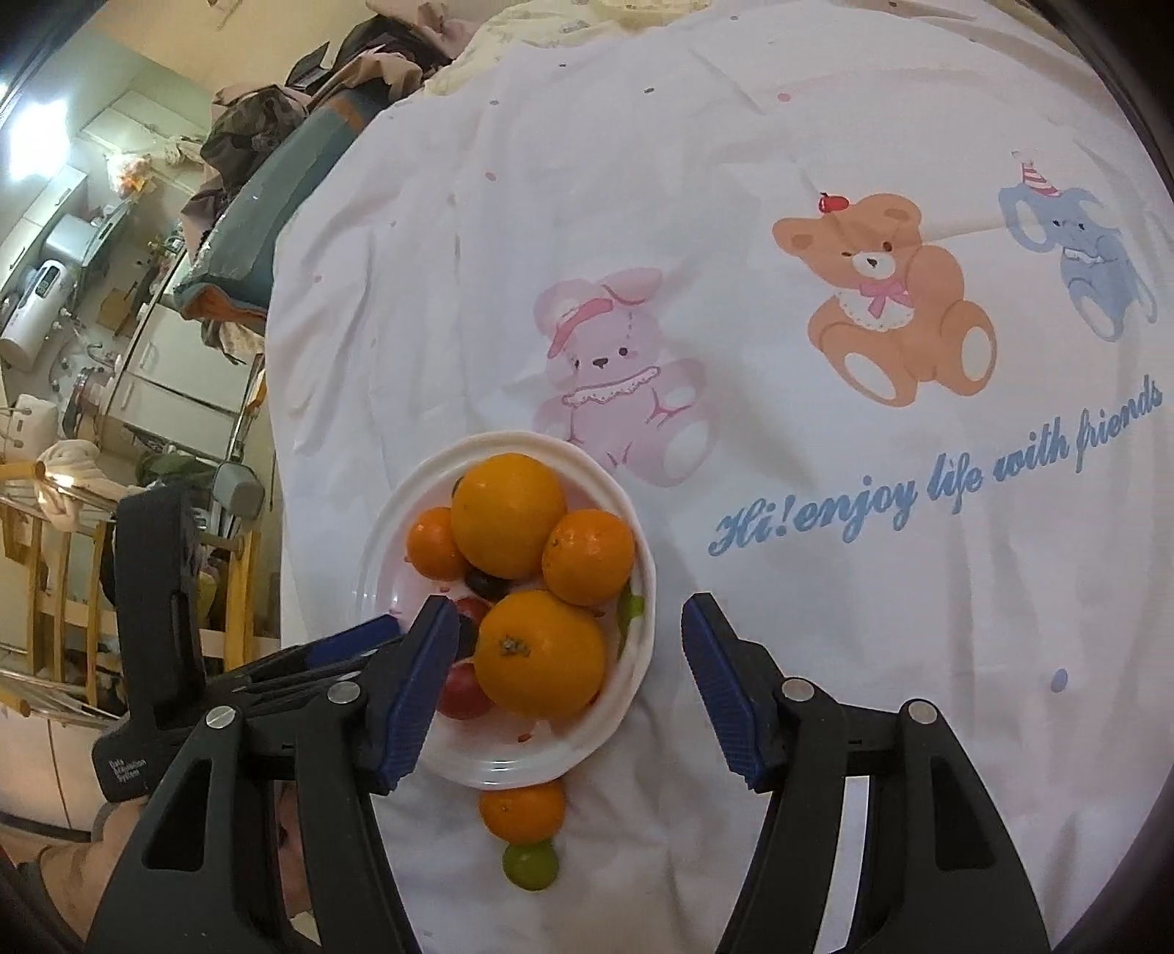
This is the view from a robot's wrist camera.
Q: where is the small orange at pixel (588, 558) relative to the green fruit at pixel (532, 866) in camera left/right, up/down, forward/back terms? (in m) Count right and up and forward as positive. Return JSON.
A: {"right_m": 0.027, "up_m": 0.166, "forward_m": 0.016}
Q: Is the small orange at pixel (588, 558) more than 0.07 meters wide? Return JSON.
A: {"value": false}
Q: When the plate at pixel (499, 750) is moved to the small orange at pixel (588, 558), is the motion up or down in the image? Return JSON.
A: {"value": "up"}
